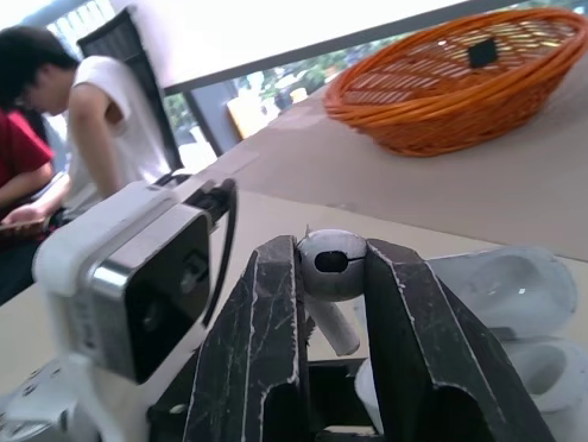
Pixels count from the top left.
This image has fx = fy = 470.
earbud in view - Yes
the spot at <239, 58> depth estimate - 47.2 in
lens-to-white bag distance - Not in this picture
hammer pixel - Hammer not found
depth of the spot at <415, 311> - 2.7 in
